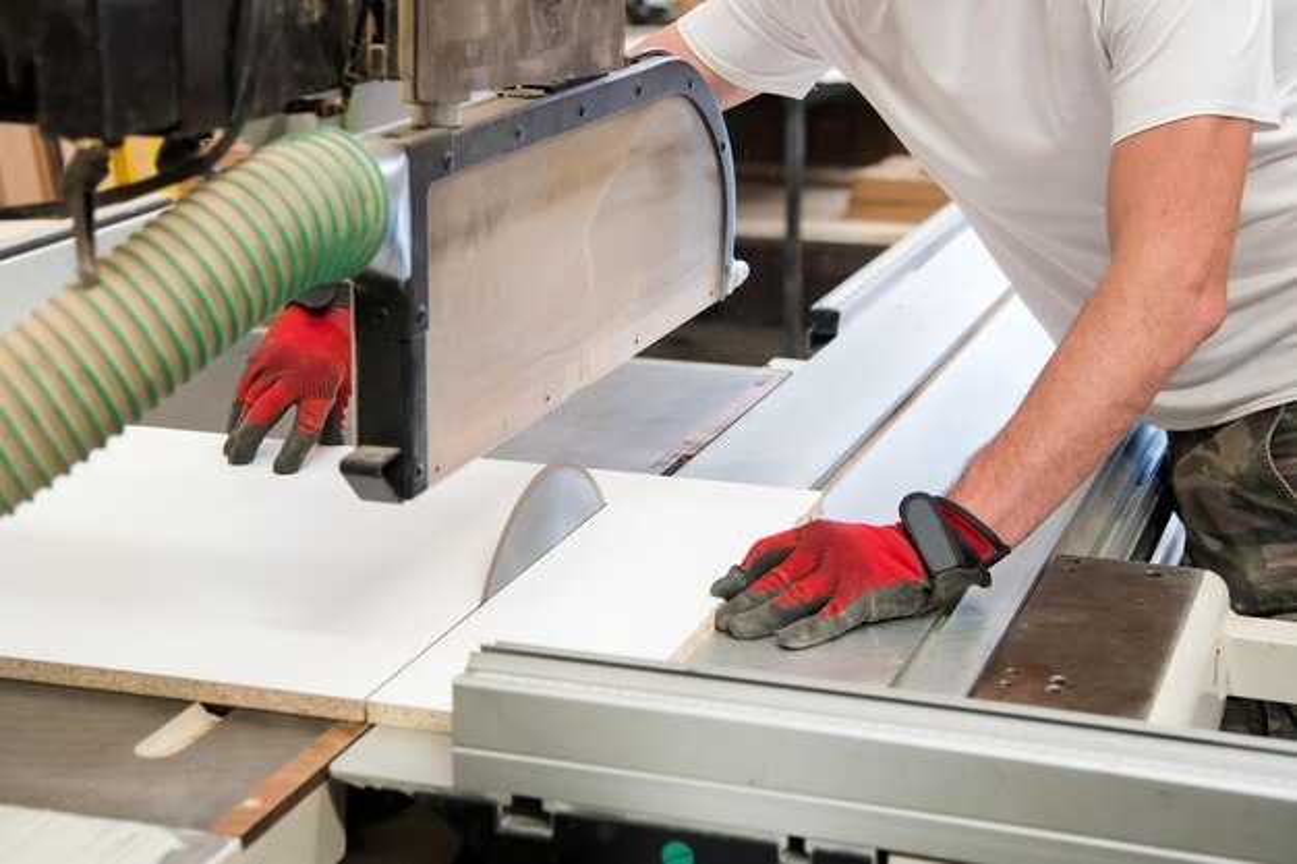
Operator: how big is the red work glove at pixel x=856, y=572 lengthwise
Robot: 22 cm.
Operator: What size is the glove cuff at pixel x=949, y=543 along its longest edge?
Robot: 10 cm.
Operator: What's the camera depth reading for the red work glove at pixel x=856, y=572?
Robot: 205 cm.
